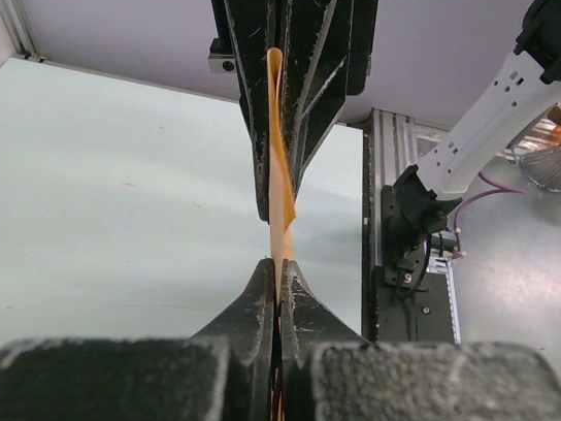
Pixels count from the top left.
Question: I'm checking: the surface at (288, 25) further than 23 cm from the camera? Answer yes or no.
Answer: no

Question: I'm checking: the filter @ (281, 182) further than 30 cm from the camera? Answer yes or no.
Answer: no

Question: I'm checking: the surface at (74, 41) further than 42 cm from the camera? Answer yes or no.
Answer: yes

